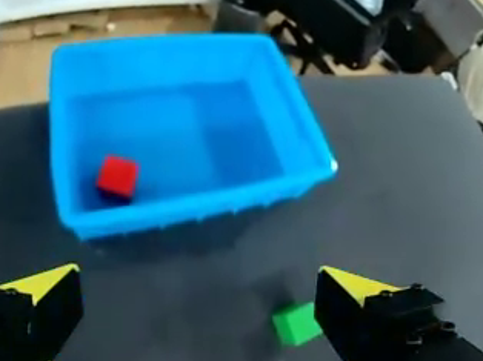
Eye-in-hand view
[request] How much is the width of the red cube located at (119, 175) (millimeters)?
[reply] approx. 31 mm
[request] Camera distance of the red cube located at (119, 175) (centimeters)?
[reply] approx. 26.5 cm
